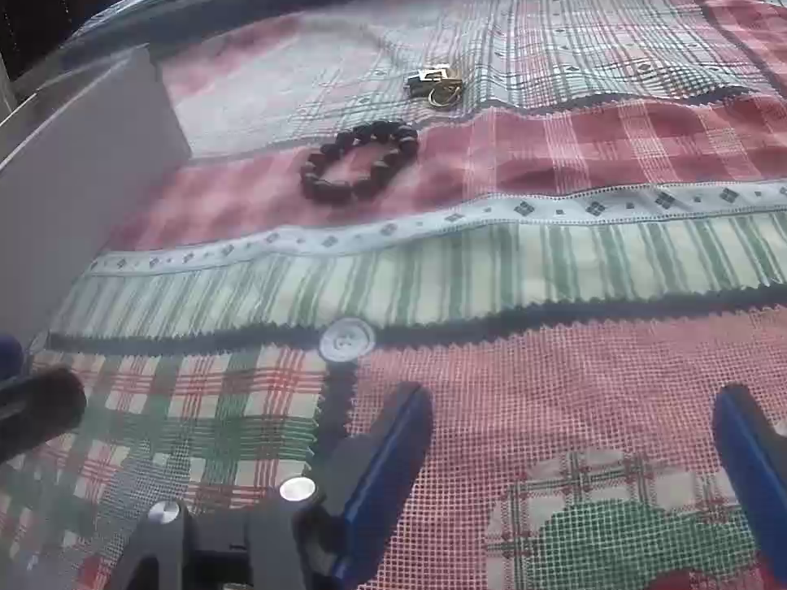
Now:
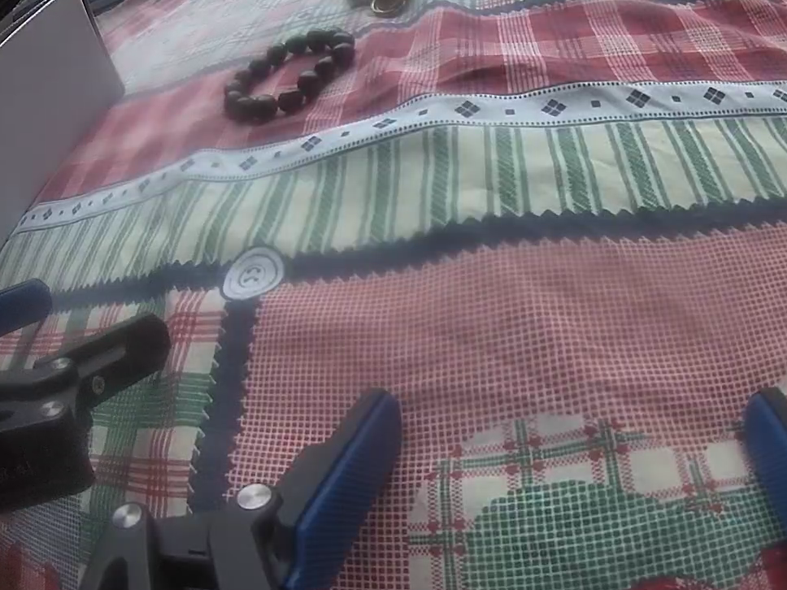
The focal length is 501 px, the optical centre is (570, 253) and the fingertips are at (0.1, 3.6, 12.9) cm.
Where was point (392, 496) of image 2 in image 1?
[473, 514]
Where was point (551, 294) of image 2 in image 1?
[598, 362]
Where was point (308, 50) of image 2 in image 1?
[373, 138]
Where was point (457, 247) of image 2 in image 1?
[523, 326]
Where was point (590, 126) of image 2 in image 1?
[626, 225]
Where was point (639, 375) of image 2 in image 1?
[665, 420]
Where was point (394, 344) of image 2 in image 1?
[474, 398]
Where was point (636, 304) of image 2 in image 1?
[663, 368]
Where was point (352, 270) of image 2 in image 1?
[435, 341]
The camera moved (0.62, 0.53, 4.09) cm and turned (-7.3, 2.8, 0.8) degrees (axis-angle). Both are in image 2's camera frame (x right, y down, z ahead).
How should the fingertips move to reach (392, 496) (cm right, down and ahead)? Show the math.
Same point in image 1: (473, 514)
Lens distortion: too large to triangulate
Depth by eye ≈ 9.7 cm
Right of the camera ≈ -3.9 cm
Down from the camera ≈ 5.4 cm
From the fingertips = (right, down, depth) − fingertips = (-3.9, 5.4, 9.7) − (0.1, 3.6, 12.9) = (-4.0, 1.8, -3.2) cm
Is that point where the fingertips would close? maybe
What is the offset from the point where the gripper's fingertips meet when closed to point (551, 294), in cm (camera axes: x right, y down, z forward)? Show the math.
Same point in image 1: (598, 362)
Lens distortion: small
Corrected for the turn = (598, 362) rotated by (7.3, -2.8, -0.8) degrees = (574, 296)
Parallax in x = 574 − 551 = 23 px
Pixels from centre = 574 − 570 = 4 px
Depth = (focal length × move right − pixels from centre × move ahead) / parallax = (501 × 0.62 − 4 × 4.09) / 23 = (310.62 − 16.36) / 23 = 294.26 / 23 = 12.8 cm
Right of the camera = (x − centre x) × depth / focal length = (551 − 570) × 12.8 / 501 = -0.5 cm
Down from the camera = (y − centre y) × depth / focal length = (294 − 253) × 12.8 / 501 = 1.0 cm
From the fingertips = (right, down, depth) − fingertips = (-0.5, 1.0, 12.8) − (0.1, 3.6, 12.9) = (-0.6, -2.6, -0.1) cm
Is that point where the fingertips would close? no
